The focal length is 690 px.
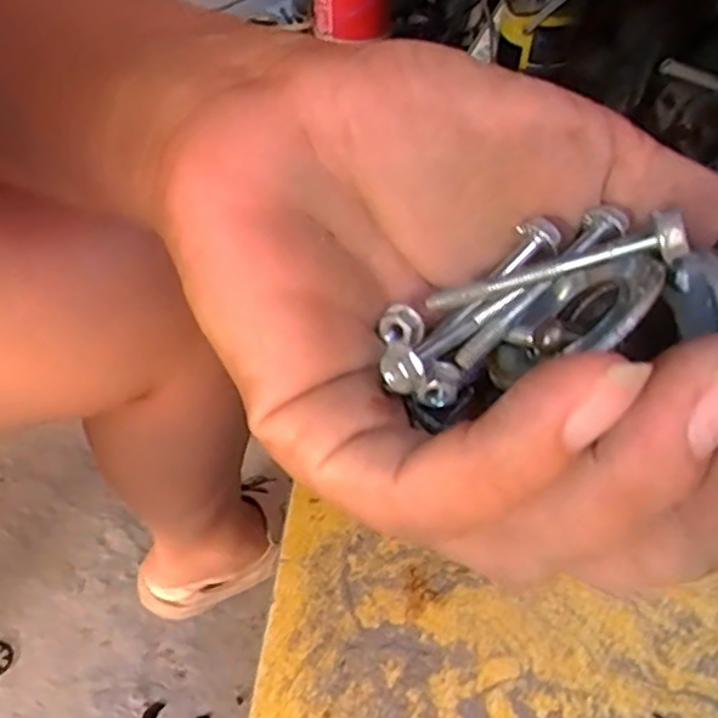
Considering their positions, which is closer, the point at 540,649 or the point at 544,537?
the point at 544,537

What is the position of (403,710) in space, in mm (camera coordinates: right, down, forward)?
(11, 85, 168)

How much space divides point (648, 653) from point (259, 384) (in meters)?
0.124

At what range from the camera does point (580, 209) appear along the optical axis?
12.7 centimetres

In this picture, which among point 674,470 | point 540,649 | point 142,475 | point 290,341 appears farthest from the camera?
point 142,475

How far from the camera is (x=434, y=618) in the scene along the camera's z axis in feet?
0.595

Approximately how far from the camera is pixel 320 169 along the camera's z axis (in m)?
0.126

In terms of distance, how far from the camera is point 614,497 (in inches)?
3.71

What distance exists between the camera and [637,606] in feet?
0.592

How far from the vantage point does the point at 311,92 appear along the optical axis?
12.8 cm

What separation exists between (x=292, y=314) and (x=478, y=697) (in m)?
0.110

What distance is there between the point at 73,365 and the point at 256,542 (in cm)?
34.6

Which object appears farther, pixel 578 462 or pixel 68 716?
pixel 68 716

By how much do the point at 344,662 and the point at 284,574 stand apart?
0.096ft

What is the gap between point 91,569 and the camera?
65.9 centimetres

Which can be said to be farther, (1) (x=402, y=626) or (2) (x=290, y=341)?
(1) (x=402, y=626)

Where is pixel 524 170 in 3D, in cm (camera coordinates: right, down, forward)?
(3.0, -3.4, 12.5)

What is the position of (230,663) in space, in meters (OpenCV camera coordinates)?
(-0.111, 0.263, 0.595)

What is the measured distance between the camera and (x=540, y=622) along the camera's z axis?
17.9 cm

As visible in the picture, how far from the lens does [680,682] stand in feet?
0.550

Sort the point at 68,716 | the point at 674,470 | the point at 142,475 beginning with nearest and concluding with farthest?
the point at 674,470 < the point at 142,475 < the point at 68,716

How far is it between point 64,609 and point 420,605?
0.551 m

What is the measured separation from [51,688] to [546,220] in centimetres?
61.9
